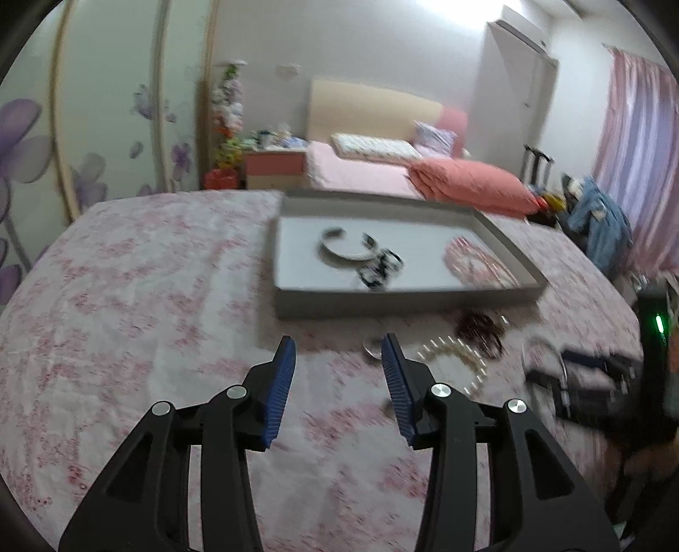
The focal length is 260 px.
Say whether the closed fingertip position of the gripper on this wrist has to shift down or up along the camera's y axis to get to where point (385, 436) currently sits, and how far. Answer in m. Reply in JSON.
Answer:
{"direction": "down", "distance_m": 0.068}

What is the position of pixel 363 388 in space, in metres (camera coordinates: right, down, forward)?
(0.017, 0.079, 0.171)

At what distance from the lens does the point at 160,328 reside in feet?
0.587

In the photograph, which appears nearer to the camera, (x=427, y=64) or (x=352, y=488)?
(x=352, y=488)

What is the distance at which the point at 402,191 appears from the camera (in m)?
1.371

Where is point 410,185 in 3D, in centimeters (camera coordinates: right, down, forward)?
(43.1, -54.1, 146.6)

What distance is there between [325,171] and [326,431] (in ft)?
4.840

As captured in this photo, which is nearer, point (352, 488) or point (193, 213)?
point (352, 488)

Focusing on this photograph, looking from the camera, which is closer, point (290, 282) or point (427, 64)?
point (290, 282)

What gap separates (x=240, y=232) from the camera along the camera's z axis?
0.304 metres

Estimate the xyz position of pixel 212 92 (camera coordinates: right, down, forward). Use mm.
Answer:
(-971, -1413, 1478)

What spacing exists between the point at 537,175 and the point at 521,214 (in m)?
1.363

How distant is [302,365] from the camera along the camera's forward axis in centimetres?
17.9

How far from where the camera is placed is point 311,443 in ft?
0.443

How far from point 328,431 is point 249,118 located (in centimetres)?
227.7

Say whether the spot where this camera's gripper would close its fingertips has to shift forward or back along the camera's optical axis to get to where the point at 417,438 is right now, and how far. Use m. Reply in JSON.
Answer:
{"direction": "back", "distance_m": 0.070}

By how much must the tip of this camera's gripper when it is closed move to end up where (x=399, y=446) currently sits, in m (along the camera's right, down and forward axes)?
(0.039, 0.074, 0.008)

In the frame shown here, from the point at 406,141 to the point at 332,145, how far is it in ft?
2.233

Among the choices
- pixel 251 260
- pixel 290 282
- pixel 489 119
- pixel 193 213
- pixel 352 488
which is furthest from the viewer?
pixel 489 119

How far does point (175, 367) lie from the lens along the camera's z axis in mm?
157

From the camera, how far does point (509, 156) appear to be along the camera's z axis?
90.00 inches

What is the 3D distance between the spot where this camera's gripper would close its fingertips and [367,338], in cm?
8.1

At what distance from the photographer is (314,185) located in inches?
53.19

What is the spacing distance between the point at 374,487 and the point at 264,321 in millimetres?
150

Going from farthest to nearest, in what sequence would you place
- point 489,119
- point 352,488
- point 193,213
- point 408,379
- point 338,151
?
point 489,119 → point 338,151 → point 193,213 → point 352,488 → point 408,379

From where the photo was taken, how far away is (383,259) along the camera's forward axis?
28.3 centimetres

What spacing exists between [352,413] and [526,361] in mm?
181
